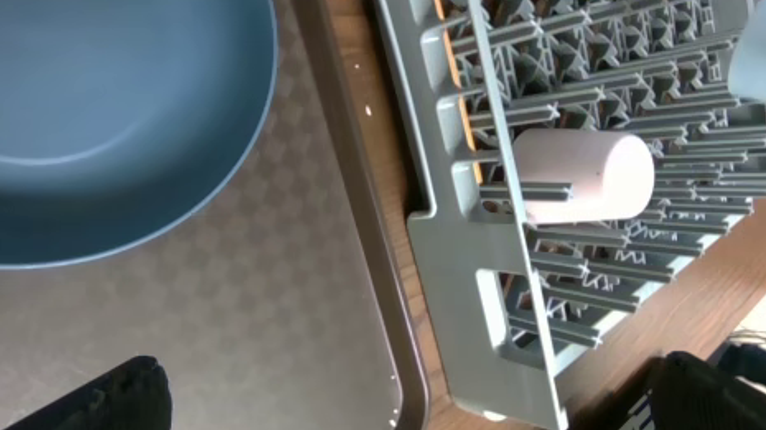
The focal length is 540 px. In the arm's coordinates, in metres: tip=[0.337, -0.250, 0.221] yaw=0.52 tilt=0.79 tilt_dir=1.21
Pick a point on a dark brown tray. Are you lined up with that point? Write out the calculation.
Dark brown tray: pixel (257, 297)
Going straight down, the gripper lands at: (134, 260)
Gap right in the image ≈ 0.066 m
Gap up in the image ≈ -0.025 m
Image right, in the arm's axes = (cos(yaw), sin(yaw)) = (cos(0.52), sin(0.52)) = (0.868, 0.497)
Image up, in the arm's axes = (-sin(yaw), cos(yaw)) = (-0.497, 0.868)
Move = gap right × image right + gap up × image up = 0.066 × (0.868, 0.497) + (-0.025) × (-0.497, 0.868) = (0.070, 0.011) m
Goal = tip + move = (0.337, -0.250) + (0.070, 0.011) = (0.407, -0.239) m
Distance to move = √(0.070² + 0.011²) = 0.071 m
Lined up (within 0.02 m)? 0.071 ≥ 0.02, so no
